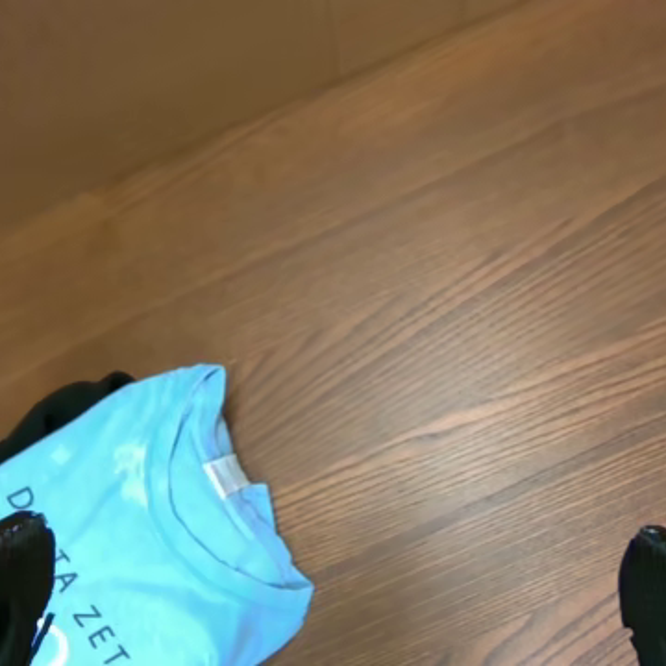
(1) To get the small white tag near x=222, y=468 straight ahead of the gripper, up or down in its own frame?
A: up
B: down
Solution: B
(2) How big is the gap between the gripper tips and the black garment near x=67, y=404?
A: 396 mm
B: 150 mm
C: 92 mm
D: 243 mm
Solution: A
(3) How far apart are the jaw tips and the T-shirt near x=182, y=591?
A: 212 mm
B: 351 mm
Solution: B
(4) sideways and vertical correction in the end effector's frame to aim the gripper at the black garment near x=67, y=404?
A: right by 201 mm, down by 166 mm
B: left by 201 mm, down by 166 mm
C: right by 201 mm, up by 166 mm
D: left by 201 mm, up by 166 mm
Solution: B
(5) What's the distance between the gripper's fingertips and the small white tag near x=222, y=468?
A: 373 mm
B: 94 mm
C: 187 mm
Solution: A
